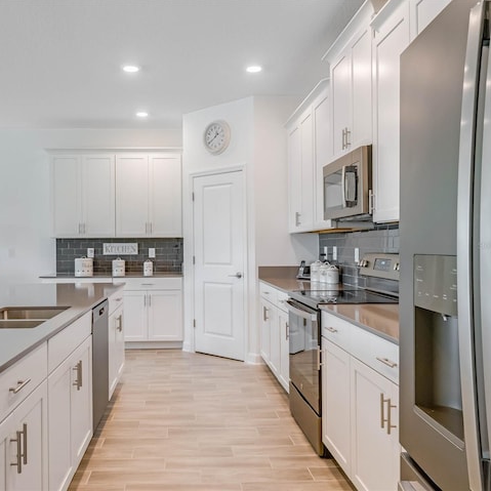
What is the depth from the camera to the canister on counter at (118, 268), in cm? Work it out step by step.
Edges: (118, 257), (118, 277)
True size across the line of sight ≈ 25.4 cm
Size in the image = 277 - 257 = 20 px
Focal length ≈ 410 px
Distance = focal length * true size / size in the image = 410 * 25.4 / 20 = 520.7 cm
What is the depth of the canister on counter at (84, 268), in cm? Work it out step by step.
Edges: (83, 257), (83, 277)
True size across the line of sight ≈ 25.6 cm
Size in the image = 277 - 257 = 20 px
Distance = focal length * true size / size in the image = 410 * 25.6 / 20 = 524.8 cm
